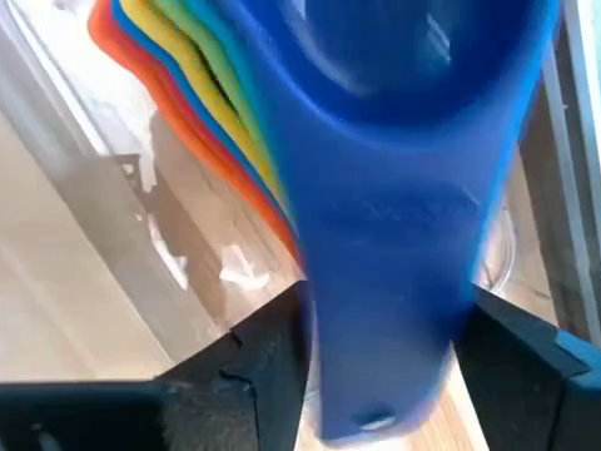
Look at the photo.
Operator: Give me the range from the camera to point (297, 219). [centimeters] Reply in plain English.
Robot: It's about 7.3 cm away.
Operator: Tell me if the blue cup located at (402, 75) is beyond 8.7 cm from the camera. Return a boolean.
Robot: False
Operator: What's the range from the camera to point (303, 420), in centimeters? Reply in plain English.
Robot: 17.3 cm, roughly.
